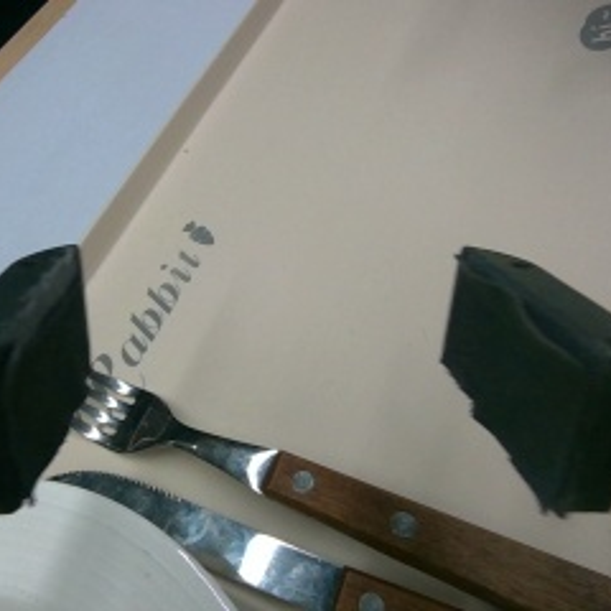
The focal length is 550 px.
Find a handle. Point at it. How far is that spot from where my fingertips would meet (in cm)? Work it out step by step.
Where the fingertips would meet: pixel (281, 315), depth ≈ 11.2 cm
Handle: pixel (500, 568), depth ≈ 12.4 cm
Forward = object depth - fingertip depth = 12.4 - 11.2 = 1.2 cm
Right of the fingertips ≈ 5.1 cm
Down from the fingertips ≈ 5.7 cm
Straight-line distance = √(forward² + right² + down²) = √(1.2² + 5.1² + 5.7²) = 7.7 cm
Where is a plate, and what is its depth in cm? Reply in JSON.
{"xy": [67, 553], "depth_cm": 14.5}
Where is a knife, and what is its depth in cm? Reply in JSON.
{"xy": [248, 556], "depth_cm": 15.3}
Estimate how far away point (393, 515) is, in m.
0.137
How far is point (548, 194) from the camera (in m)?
0.192
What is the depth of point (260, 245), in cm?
22.6
